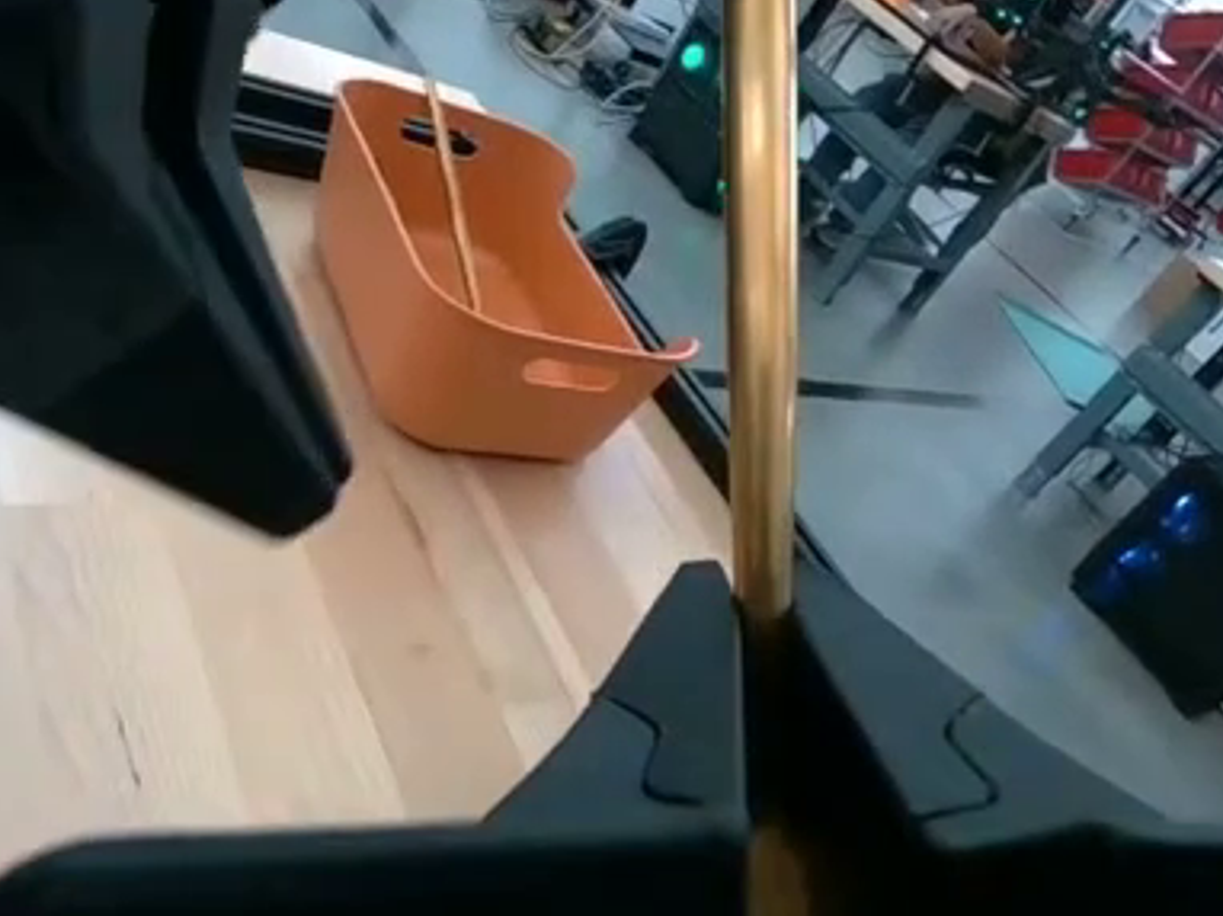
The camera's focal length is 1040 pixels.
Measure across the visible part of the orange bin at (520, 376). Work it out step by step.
True span ≈ 21.4 cm
Edges: (341, 92), (588, 451)
Apparent span = √((588 - 341)² + (451 - 92)²) = 436 px
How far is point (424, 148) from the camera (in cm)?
55.3
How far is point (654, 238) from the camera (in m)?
3.221
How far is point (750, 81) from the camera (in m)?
0.097
